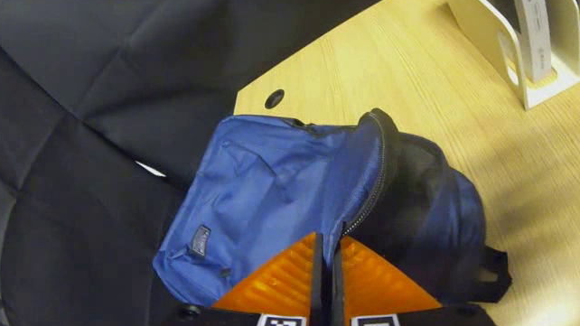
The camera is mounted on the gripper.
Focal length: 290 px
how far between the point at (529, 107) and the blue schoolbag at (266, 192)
About 0.348 m
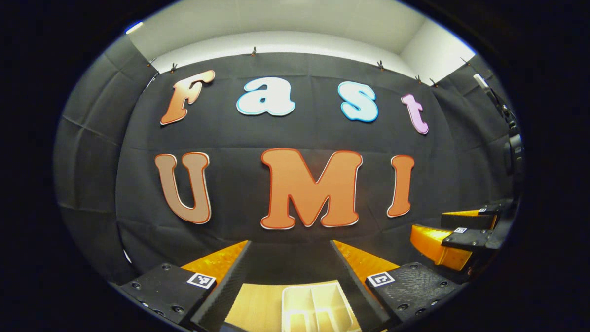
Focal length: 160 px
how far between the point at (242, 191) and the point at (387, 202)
About 0.600 m
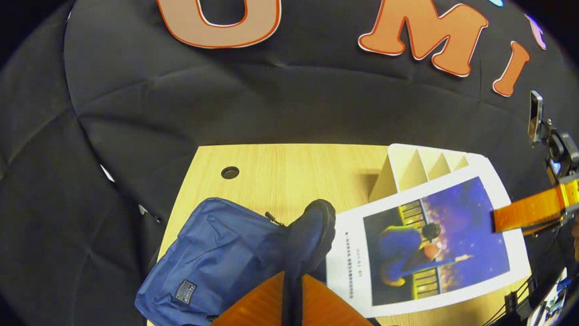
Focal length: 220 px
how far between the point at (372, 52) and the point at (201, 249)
About 0.628 m
